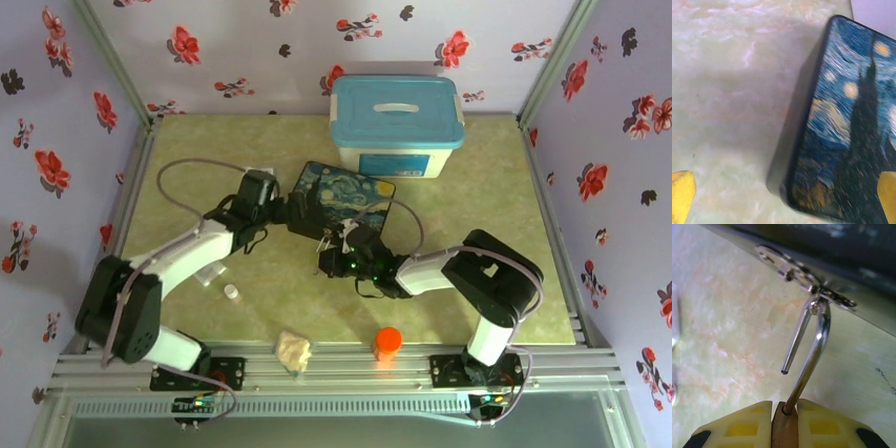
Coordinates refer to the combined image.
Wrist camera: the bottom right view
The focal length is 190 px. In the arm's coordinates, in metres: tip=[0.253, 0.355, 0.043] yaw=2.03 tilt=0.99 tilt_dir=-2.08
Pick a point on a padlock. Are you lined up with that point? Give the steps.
Padlock: at (784, 432)
Where the gripper would land if it went straight down: (816, 403)
Offset right in the picture ≈ 0.014 m, ignoring height (the point only appears left of the landing spot because of the viewpoint)
Offset up in the picture ≈ -0.008 m
Picture right, in the arm's axes = (cos(yaw), sin(yaw)) = (cos(2.03), sin(2.03)) = (-0.443, 0.896)
Picture up, in the arm's axes = (-sin(yaw), cos(yaw)) = (-0.896, -0.443)
Move = offset right × picture right + offset up × picture up = 0.014 × (-0.443, 0.896) + (-0.008) × (-0.896, -0.443) = (0.001, 0.016) m
Target = tip + move = (0.253, 0.355) + (0.001, 0.016) = (0.254, 0.371) m
Distance to move = √(0.001² + 0.016²) = 0.016 m
Lined up (within 0.02 m)? 0.016 < 0.02, so yes
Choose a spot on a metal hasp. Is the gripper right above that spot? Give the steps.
Metal hasp: at (789, 269)
Where the gripper would land if it went straight down: (816, 403)
Offset right in the picture ≈ 0.034 m, ignoring height (the point only appears left of the landing spot because of the viewpoint)
Offset up in the picture ≈ 0.044 m
Picture right, in the arm's axes = (cos(yaw), sin(yaw)) = (cos(2.03), sin(2.03)) = (-0.443, 0.896)
Picture up, in the arm's axes = (-sin(yaw), cos(yaw)) = (-0.896, -0.443)
Move = offset right × picture right + offset up × picture up = 0.034 × (-0.443, 0.896) + 0.044 × (-0.896, -0.443) = (-0.054, 0.011) m
Target = tip + move = (0.253, 0.355) + (-0.054, 0.011) = (0.199, 0.366) m
Distance to move = √((-0.054)² + 0.011²) = 0.055 m
Lined up (within 0.02 m)? 0.055 ≥ 0.02, so no
